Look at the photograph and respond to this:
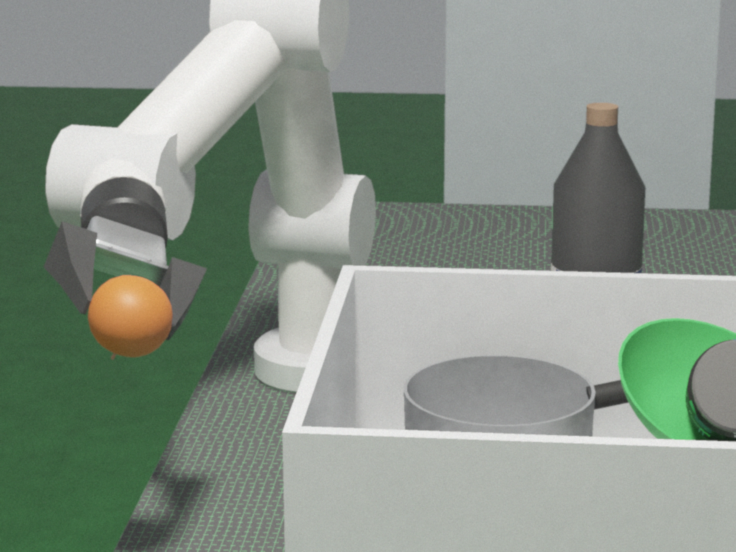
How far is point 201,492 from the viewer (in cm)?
164.0

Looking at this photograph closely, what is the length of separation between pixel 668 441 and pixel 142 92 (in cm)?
498.0

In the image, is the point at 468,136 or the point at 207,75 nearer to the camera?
the point at 207,75

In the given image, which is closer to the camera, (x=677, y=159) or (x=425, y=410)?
(x=425, y=410)

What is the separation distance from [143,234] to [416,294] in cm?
28.9

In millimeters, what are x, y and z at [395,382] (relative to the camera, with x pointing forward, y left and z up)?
(1737, -26, -102)

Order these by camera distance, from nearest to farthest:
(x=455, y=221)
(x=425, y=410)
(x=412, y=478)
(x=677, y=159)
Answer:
1. (x=412, y=478)
2. (x=425, y=410)
3. (x=455, y=221)
4. (x=677, y=159)

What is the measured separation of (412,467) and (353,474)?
4.5 centimetres

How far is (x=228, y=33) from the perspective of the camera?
1672 mm

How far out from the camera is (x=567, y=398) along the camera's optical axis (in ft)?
5.467

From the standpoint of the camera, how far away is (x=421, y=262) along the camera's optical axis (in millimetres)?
2279

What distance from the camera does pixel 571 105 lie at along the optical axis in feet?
11.769

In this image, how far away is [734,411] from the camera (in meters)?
1.466

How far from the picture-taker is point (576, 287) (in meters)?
1.689

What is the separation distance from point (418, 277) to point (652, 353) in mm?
239

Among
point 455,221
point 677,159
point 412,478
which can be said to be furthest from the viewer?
point 677,159

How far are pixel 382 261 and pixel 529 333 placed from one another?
59.7 cm

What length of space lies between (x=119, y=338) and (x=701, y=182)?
2.385 meters

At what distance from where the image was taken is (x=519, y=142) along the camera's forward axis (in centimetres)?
362.1

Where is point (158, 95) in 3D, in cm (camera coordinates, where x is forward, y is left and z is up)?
(165.9, 19.1, 16.5)

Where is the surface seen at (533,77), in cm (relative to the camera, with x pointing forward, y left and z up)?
(357.7, -32.7, 39.0)

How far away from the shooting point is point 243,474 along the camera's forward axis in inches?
65.99

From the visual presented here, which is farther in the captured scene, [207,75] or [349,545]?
[207,75]
